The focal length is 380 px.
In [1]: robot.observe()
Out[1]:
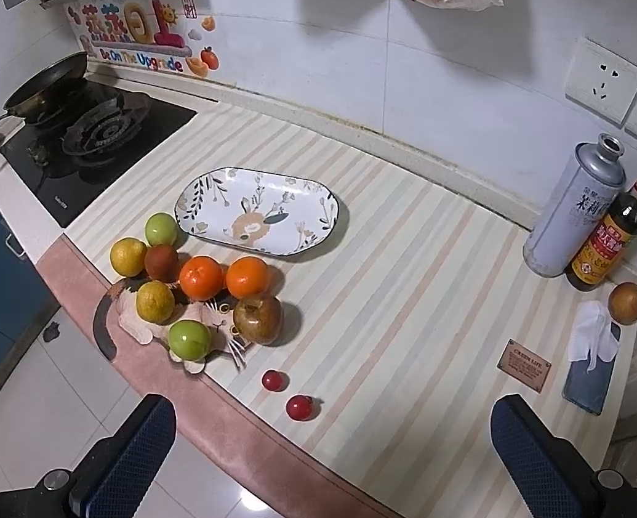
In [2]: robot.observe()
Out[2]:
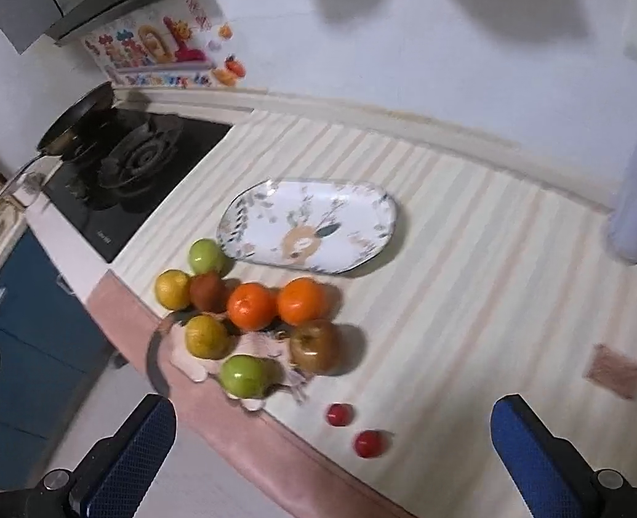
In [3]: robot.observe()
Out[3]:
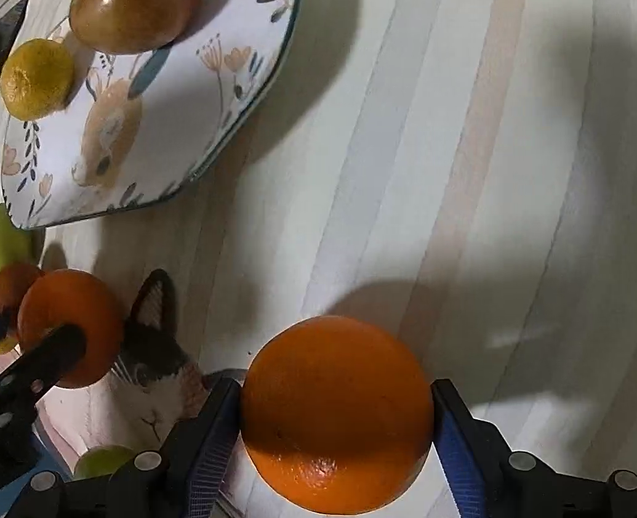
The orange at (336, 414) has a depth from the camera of 8.7 cm.
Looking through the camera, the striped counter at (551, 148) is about 10.5 cm away.
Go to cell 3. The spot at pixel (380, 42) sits 12.8 cm from the camera.
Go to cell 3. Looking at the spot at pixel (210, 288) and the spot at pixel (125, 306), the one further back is the spot at pixel (125, 306).
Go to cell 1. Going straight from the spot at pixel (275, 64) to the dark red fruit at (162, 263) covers 43.1 cm.
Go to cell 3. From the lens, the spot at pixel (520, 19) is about 10.5 cm away.
